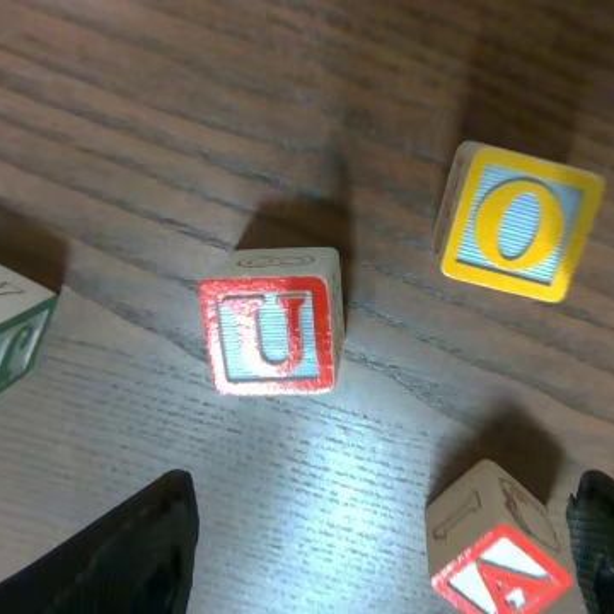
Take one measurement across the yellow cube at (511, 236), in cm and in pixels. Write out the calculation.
Actual size ≈ 2.9 cm
Edge pixels: (498, 288), (532, 158)
Apparent size = √((532 − 498)² + (288 − 158)²) = 134 px
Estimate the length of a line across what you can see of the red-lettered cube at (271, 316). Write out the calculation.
Actual size ≈ 3.7 cm
Edge pixels: (269, 249), (274, 392)
Apparent size = √((274 − 269)² + (392 − 249)²) = 143 px
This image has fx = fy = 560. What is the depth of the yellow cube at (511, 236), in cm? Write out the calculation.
Distance = focal length × actual size / apparent size = 560 × 2.9 / 134 = 12.1 cm
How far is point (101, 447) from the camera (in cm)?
17.7
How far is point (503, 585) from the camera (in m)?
0.15
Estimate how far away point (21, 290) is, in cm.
15.1
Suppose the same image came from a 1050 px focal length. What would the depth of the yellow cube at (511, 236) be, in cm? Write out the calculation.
Distance = focal length × actual size / apparent size = 1050 × 2.9 / 134 = 22.7 cm
